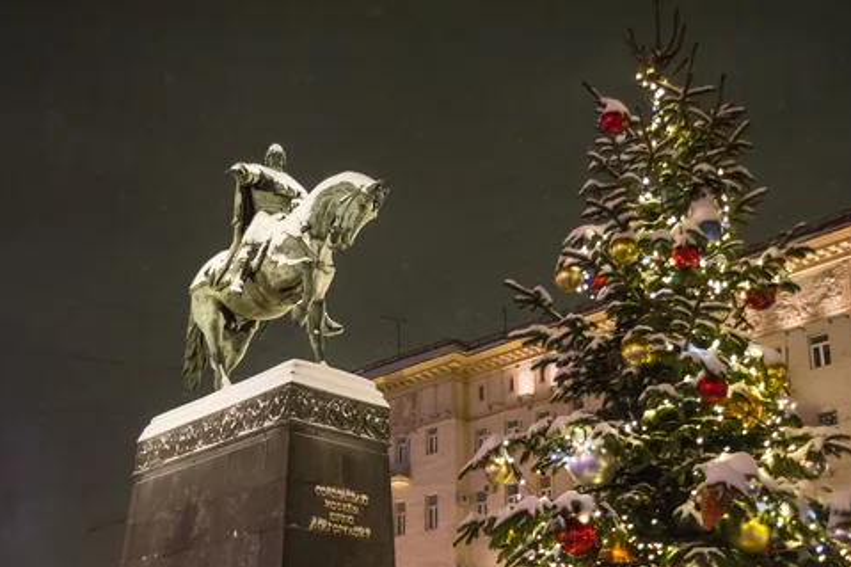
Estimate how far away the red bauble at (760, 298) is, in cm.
882.8
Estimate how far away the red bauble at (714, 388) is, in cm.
752.0
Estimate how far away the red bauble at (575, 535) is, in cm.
750.2
